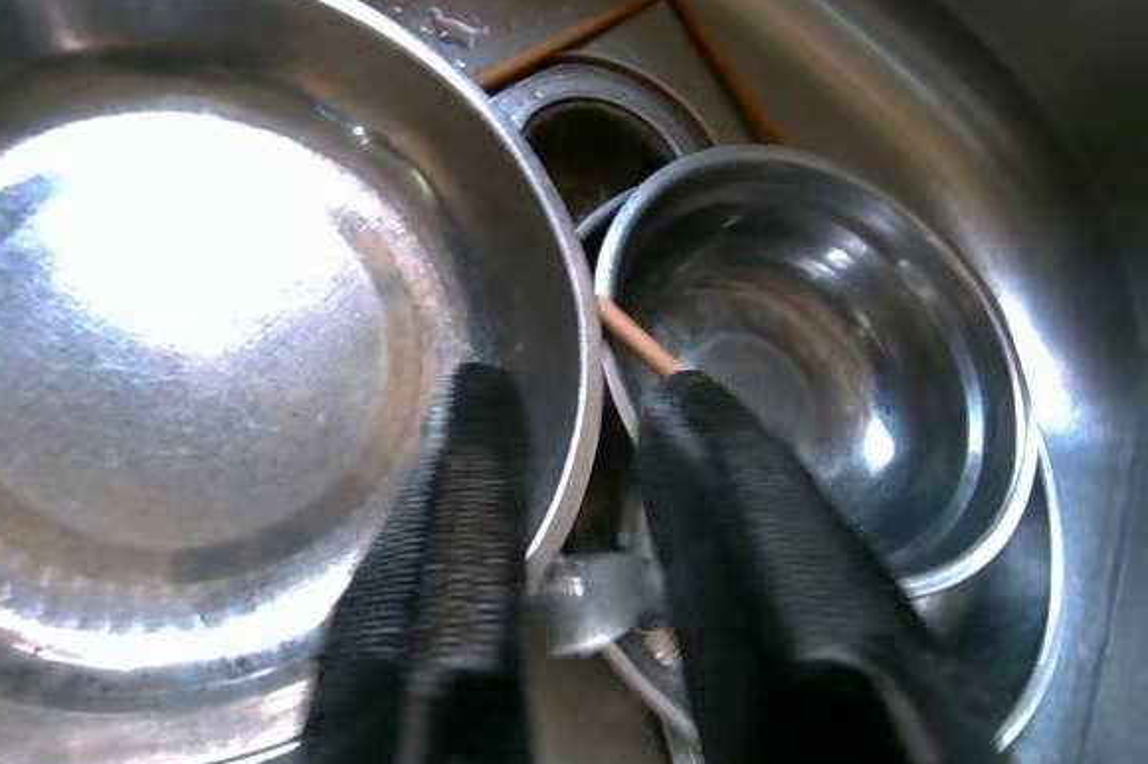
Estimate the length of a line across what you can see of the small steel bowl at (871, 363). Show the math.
Physical size: about 14.8 cm
Edges: (668, 168), (1021, 508)
Size in the image = sqrt((1021 - 668)^2 + (508 - 168)^2) = 490 px
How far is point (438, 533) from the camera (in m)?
0.07
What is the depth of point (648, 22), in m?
0.33
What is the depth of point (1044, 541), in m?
0.26
